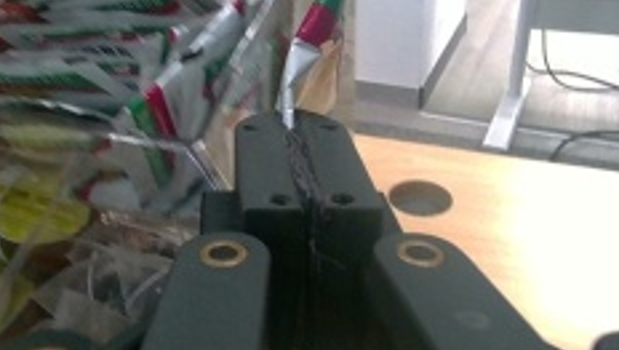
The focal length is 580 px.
What's the depth to pixel <390, 28>? Tell me briefly.
=> Around 1.887 meters.
Say how far pixel <436, 110> is from pixel <601, 209>. Tell me briefly.
=> roughly 1.515 meters
What's the length of the vector from pixel <124, 118> to pixel <113, 124>? Tell me briefly.
=> The distance is about 0.006 meters.
